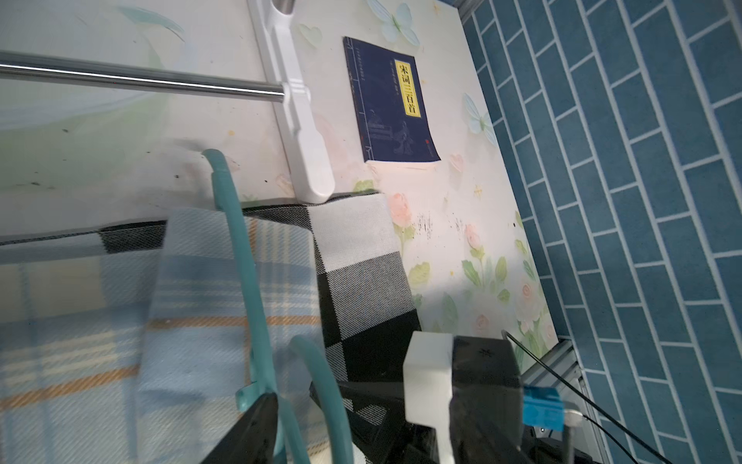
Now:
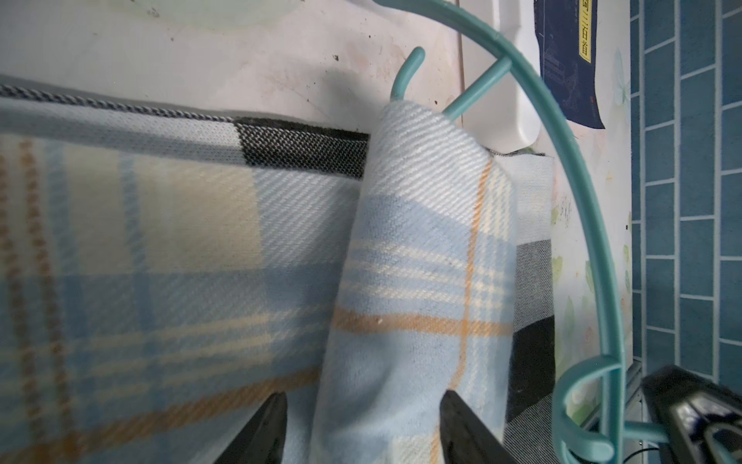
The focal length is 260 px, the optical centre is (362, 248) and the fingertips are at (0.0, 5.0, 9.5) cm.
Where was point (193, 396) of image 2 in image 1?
[63, 380]
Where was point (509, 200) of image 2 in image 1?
[291, 238]
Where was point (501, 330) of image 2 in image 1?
[291, 320]
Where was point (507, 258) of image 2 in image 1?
[290, 274]
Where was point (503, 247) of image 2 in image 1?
[284, 267]
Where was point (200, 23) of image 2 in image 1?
[80, 183]
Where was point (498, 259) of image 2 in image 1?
[279, 276]
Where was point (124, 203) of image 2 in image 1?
[21, 286]
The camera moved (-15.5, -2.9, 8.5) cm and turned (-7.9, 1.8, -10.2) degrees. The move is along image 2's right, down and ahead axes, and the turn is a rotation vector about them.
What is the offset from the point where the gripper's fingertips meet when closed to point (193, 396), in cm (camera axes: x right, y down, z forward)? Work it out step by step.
Match in image 1: (63, 380)
Lens distortion: small
Corrected for the turn = (63, 380) rotated by (7.9, -1.8, 10.2) degrees = (42, 288)
Shift in x = 42 - 193 = -151 px
Pixels from centre = 42 - 362 = -320 px
Depth = (focal length * move right - pixels from centre * move ahead) / shift = (260 * (-15.5) - (-320) * 8.5) / (-151) = (-4030 - (-2720)) / (-151) = -1310 / (-151) = 8.7 cm
Right of the camera: about -5.7 cm
Down from the camera: about 4.6 cm
From the fingertips = (right, down, depth) - fingertips = (-5.7, 4.6, 8.7) - (0.0, 5.0, 9.5) = (-5.7, -0.4, -0.8) cm
Is that point where the fingertips would close? no
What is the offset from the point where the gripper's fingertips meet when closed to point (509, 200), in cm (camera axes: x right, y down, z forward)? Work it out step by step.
Match in image 1: (291, 238)
Lens distortion: small
Corrected for the turn = (291, 238) rotated by (7.9, -1.8, 10.2) degrees = (287, 188)
Shift in x = 287 - 509 = -222 px
Pixels from centre = 287 - 362 = -75 px
Depth = (focal length * move right - pixels from centre * move ahead) / shift = (260 * (-15.5) - (-75) * 8.5) / (-222) = (-4030 - (-637.5)) / (-222) = -3392.5 / (-222) = 15.3 cm
Right of the camera: about 8.7 cm
Down from the camera: about -2.6 cm
From the fingertips = (right, down, depth) - fingertips = (8.7, -2.6, 15.3) - (0.0, 5.0, 9.5) = (8.7, -7.6, 5.8) cm
Is that point where the fingertips would close? no
